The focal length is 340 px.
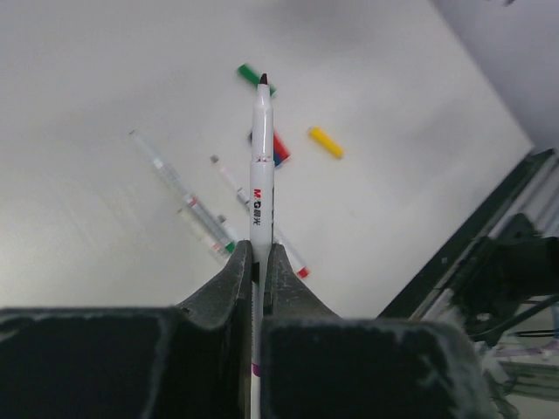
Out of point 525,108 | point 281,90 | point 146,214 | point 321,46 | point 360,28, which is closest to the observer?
point 146,214

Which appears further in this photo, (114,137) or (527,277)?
(527,277)

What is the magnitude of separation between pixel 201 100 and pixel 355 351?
32.1 cm

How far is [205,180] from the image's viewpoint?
11.72 inches

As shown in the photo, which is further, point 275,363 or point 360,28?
point 360,28

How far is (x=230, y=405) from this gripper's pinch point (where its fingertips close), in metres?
0.082

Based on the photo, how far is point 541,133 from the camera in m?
0.571

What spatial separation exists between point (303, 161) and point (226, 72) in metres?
0.118

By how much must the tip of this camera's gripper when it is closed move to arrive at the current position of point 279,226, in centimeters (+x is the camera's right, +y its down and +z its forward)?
(-0.1, -0.5, 16.5)

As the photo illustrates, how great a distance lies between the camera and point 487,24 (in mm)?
548

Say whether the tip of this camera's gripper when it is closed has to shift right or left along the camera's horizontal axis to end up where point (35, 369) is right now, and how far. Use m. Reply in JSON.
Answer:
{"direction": "left", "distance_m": 0.023}

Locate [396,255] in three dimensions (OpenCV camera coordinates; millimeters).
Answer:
(126, 46, 364)

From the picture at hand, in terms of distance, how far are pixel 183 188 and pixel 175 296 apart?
89 mm

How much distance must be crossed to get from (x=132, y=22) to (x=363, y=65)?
10.77 inches

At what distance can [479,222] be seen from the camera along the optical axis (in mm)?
441

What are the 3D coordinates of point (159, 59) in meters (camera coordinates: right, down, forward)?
(-0.110, -0.141, 0.314)

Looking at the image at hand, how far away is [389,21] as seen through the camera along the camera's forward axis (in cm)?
49.1

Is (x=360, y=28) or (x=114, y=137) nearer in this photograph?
(x=114, y=137)

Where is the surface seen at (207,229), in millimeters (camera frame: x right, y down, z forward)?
(-59, 14, 285)

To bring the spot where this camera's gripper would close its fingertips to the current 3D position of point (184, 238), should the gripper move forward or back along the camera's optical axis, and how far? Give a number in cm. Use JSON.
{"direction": "forward", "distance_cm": 12.6}

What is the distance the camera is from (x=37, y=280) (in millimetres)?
226

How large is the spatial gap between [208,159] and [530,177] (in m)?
0.500

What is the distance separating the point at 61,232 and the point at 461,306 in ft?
1.280

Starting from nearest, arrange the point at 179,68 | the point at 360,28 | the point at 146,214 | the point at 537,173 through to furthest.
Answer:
the point at 146,214 → the point at 179,68 → the point at 360,28 → the point at 537,173

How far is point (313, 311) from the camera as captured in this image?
3.11 inches

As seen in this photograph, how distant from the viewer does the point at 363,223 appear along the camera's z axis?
0.357 meters

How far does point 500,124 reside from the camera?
53.6cm
